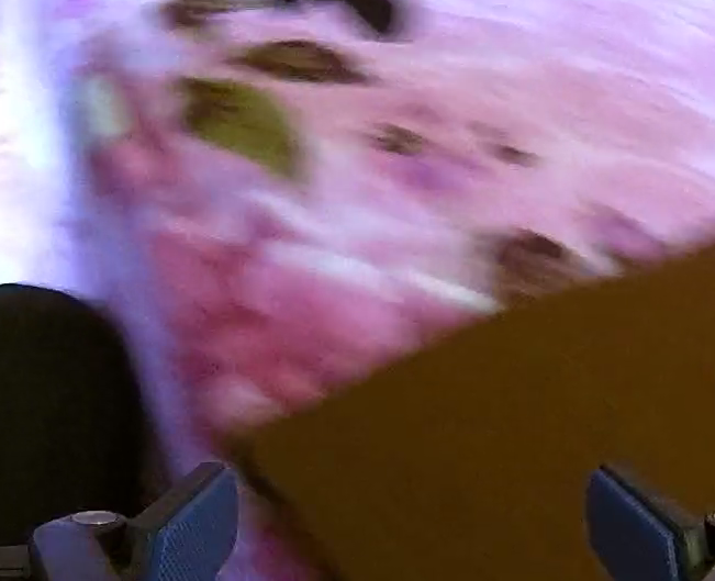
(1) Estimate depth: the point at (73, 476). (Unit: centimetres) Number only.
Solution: 26.1
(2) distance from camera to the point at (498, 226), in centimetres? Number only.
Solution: 32.8
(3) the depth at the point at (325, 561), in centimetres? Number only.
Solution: 21.1
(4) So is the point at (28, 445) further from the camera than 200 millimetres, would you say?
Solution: Yes.
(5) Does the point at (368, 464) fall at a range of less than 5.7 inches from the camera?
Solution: No.
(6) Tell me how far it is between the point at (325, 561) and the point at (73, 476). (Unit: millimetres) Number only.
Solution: 102
